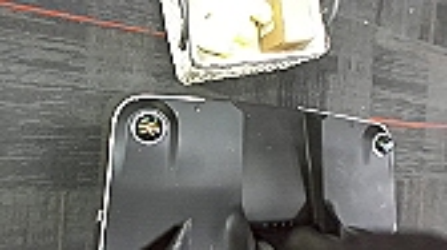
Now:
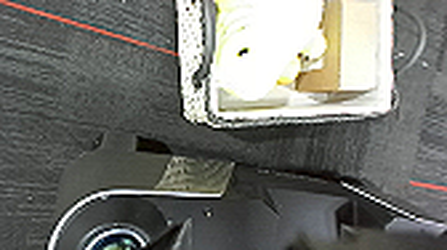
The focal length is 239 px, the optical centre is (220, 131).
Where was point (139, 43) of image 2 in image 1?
[137, 30]
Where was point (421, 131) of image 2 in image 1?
[373, 77]
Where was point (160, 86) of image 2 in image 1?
[157, 59]
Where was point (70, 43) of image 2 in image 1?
[89, 35]
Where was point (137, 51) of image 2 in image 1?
[136, 35]
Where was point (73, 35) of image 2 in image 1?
[90, 29]
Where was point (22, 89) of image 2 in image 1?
[60, 70]
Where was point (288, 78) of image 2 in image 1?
[247, 38]
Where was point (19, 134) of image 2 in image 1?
[63, 102]
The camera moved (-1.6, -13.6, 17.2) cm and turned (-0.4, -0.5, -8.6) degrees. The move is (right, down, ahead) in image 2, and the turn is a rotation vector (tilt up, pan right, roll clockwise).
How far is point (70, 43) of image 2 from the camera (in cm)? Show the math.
Match in image 1: (89, 35)
Lens distortion: small
Corrected for the turn = (89, 35) rotated by (0.4, 0.5, 8.6) degrees = (107, 15)
Parallax in x = 107 - 70 = 37 px
Pixels from centre = 107 - 220 = -113 px
Depth = (focal length × move right - pixels from centre × move ahead) / parallax = (239 × (-1.6) - (-113) × 17.2) / 37 = (-382.4 - (-1943.6)) / 37 = 1561.2 / 37 = 42.2 cm
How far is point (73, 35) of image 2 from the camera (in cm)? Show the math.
Match in image 1: (90, 29)
Lens distortion: small
Corrected for the turn = (90, 29) rotated by (0.4, 0.5, 8.6) degrees = (109, 9)
Parallax in x = 109 - 73 = 36 px
Pixels from centre = 109 - 220 = -111 px
Depth = (focal length × move right - pixels from centre × move ahead) / parallax = (239 × (-1.6) - (-111) × 17.2) / 36 = (-382.4 - (-1909.2)) / 36 = 1526.8 / 36 = 42.4 cm
